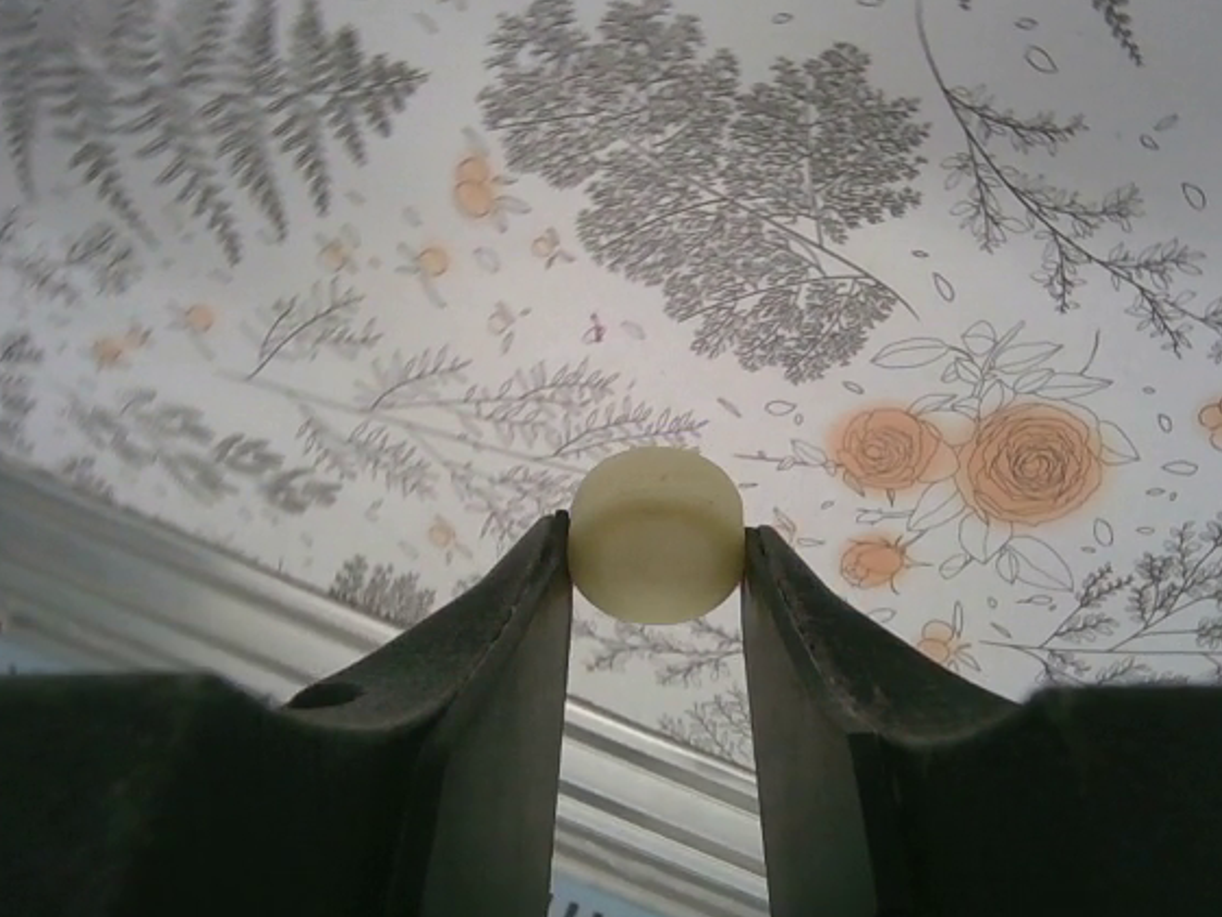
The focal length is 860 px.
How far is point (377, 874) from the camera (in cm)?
5.8
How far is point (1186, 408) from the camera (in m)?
0.233
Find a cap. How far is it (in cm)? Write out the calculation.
Position in the image: (656, 534)
Opposite edges: (656, 447), (656, 624)
Span in the image = 624 - 447 = 177 px
Actual span: about 2.9 cm
Distance = focal length * actual span / span in the image = 860 * 2.9 / 177 = 14.1 cm
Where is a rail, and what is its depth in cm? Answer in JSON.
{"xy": [162, 565], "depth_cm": 33.0}
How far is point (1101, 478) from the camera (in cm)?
24.5
